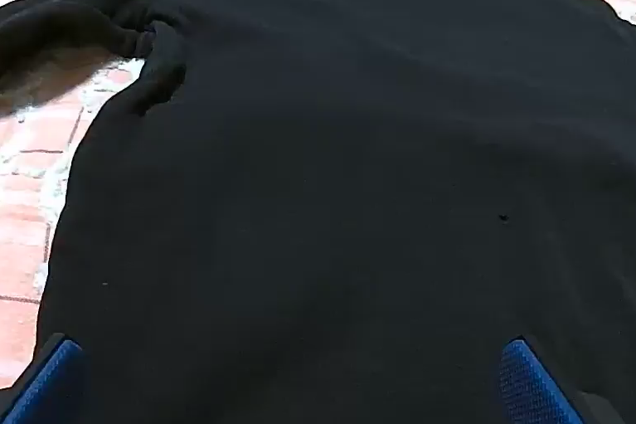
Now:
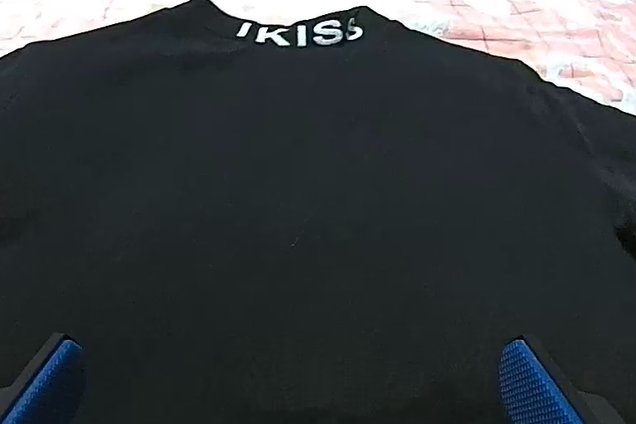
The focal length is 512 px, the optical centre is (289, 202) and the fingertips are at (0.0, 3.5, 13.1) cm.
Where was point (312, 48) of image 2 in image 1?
out of view
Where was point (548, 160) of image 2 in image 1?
[633, 62]
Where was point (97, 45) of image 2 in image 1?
out of view
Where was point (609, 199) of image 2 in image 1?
out of view
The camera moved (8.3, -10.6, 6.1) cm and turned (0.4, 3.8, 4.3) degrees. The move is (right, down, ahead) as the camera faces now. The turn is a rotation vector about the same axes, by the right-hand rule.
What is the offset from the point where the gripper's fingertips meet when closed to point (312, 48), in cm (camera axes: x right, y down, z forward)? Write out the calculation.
Same point in image 1: out of view, so can't triangulate
Depth by eye: about 34.8 cm
Right of the camera: about 1.6 cm
Down from the camera: about -10.8 cm
From the fingertips = (right, down, depth) - fingertips = (1.6, -10.8, 34.8) - (0.0, 3.5, 13.1) = (1.6, -14.3, 21.7) cm
If I closed now, would that point be between the fingertips? no
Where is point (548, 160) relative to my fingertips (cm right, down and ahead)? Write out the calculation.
Same point in image 1: (633, 62)
Lens distortion: too large to triangulate
Depth by eye: about 29.5 cm
Right of the camera: about 16.5 cm
Down from the camera: about -2.6 cm
From the fingertips = (right, down, depth) - fingertips = (16.5, -2.6, 29.5) - (0.0, 3.5, 13.1) = (16.5, -6.1, 16.4) cm
If I closed now, would that point be between the fingertips? no
